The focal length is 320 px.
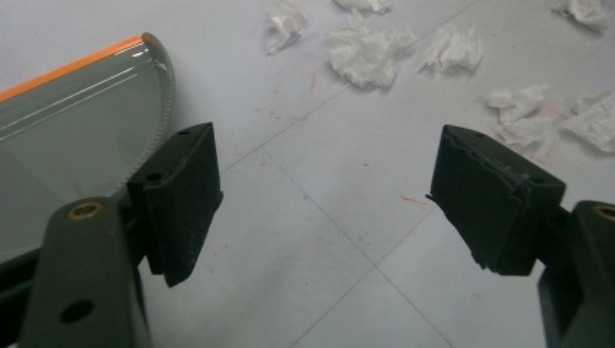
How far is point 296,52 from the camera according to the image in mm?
230

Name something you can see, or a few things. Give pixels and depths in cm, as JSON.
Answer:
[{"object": "white tabletop", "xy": [341, 239], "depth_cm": 16.0}]

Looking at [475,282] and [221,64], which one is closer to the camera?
[475,282]

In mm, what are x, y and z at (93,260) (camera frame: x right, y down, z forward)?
(-40, 16, 59)

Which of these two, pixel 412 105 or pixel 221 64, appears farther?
pixel 221 64

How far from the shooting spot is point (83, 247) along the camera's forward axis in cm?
6.2

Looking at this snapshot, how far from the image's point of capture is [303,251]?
0.157 meters

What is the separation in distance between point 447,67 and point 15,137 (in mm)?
284

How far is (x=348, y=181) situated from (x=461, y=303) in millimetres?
80

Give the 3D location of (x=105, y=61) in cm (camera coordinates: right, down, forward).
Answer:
(-14.3, -8.0, 22.0)

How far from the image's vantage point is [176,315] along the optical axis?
143 millimetres

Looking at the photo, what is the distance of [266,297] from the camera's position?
0.146 m

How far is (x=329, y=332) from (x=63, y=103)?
21.7cm

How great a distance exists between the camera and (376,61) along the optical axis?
207 mm

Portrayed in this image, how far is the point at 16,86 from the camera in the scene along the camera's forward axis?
21.3 centimetres

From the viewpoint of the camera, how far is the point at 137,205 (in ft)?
0.248

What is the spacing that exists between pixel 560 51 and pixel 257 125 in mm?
224
